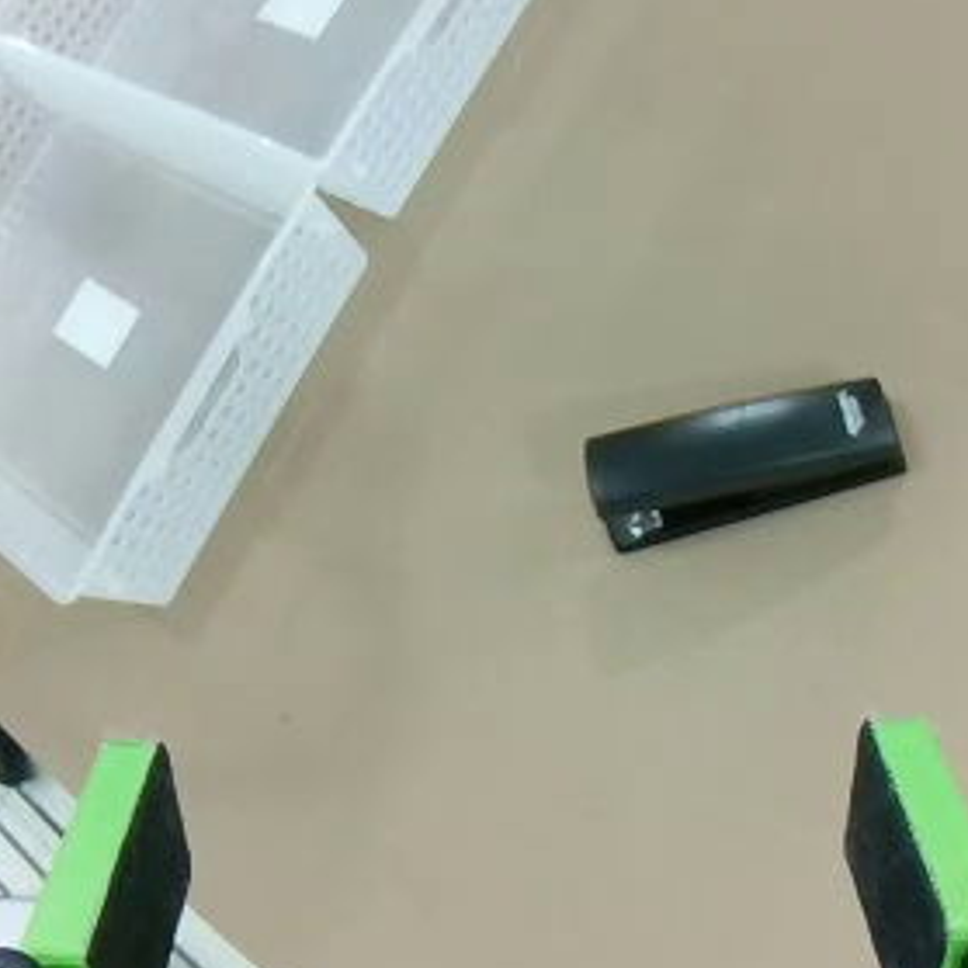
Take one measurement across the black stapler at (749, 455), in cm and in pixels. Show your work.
Physical size ≈ 11.2 cm
Edges: (596, 499), (890, 415)
Size in the image = √((890 - 596)² + (499 - 415)²) = 306 px
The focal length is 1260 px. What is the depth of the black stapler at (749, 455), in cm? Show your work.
Depth = focal length × physical size / size in the image = 1260 × 11.2 / 306 = 46.1 cm
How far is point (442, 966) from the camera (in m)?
0.471
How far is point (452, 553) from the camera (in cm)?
52.9
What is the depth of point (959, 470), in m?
0.457
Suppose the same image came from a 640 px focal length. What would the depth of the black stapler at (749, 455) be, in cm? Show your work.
Depth = focal length × physical size / size in the image = 640 × 11.2 / 306 = 23.4 cm
